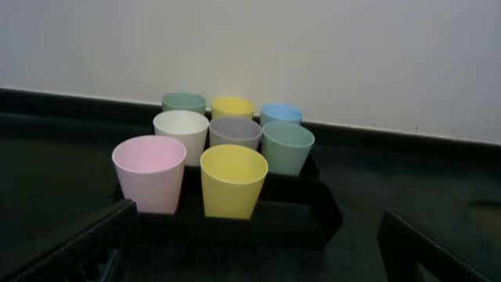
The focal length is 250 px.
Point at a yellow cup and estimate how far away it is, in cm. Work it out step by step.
Location: (233, 164)
Edge pixels: (234, 145), (234, 218)
Size in pixels = 218 - 145 = 73 px
True size ~ 8.5 cm
Distance = focal length * true size / size in pixels = 250 * 8.5 / 73 = 29.1 cm
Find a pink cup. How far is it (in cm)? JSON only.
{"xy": [149, 157], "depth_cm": 30.1}
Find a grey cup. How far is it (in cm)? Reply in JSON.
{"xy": [233, 130], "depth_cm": 37.8}
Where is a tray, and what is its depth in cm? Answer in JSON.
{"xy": [294, 215], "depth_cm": 34.0}
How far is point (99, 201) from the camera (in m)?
0.322
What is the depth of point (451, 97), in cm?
52.4
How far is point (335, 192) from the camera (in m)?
0.413
